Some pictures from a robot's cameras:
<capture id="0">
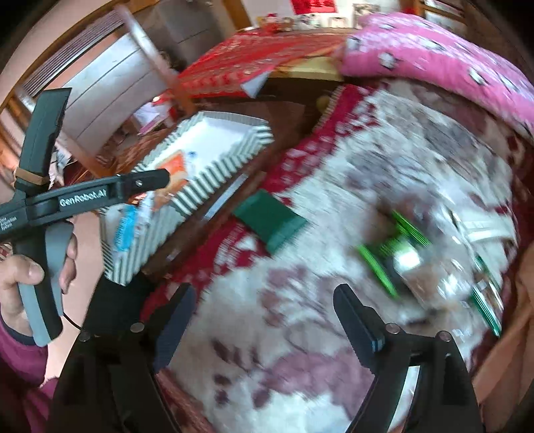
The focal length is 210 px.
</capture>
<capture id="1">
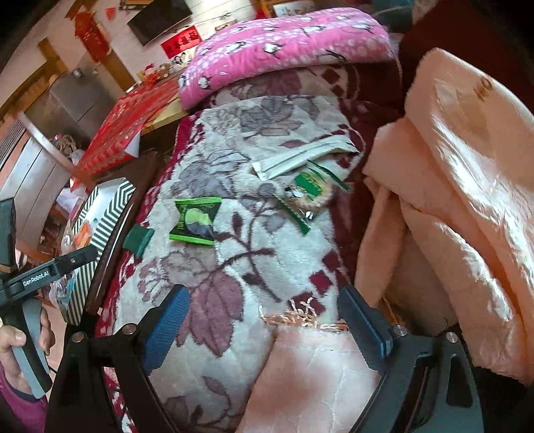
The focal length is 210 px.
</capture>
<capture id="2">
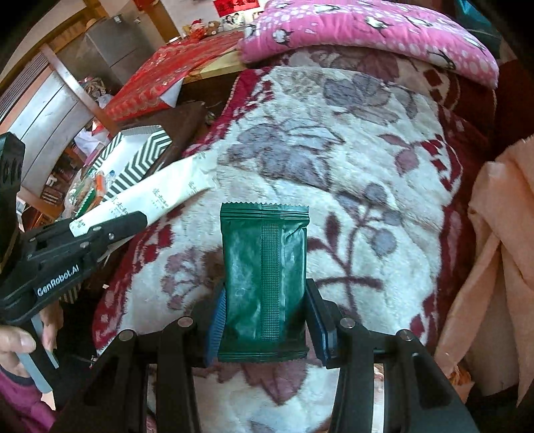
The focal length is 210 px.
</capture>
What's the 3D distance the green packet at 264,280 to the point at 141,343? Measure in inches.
Approximately 2.7 inches.

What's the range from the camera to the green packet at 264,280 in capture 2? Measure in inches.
Depth: 4.2 inches.

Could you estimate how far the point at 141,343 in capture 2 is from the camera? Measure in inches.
It's roughly 2.5 inches from the lens.

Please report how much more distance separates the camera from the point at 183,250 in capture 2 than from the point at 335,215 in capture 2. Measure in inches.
By about 1.1 inches.

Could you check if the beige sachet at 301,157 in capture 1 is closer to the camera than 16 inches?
yes

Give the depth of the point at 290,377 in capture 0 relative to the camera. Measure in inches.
Depth: 5.8 inches.

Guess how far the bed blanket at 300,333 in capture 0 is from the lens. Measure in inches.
That's 6.5 inches.

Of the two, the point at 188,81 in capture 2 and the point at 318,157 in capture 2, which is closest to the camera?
The closer one is the point at 318,157 in capture 2.

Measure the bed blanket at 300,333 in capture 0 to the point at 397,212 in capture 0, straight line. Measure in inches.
They're about 5.6 inches apart.

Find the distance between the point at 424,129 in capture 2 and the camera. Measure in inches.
8.3 inches, roughly.

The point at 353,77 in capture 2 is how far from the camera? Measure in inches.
About 9.5 inches.

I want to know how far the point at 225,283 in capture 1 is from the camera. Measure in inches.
Close to 8.5 inches.

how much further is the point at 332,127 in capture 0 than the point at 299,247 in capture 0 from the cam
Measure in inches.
Close to 3.9 inches.

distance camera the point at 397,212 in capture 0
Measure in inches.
It's about 6.2 inches away.

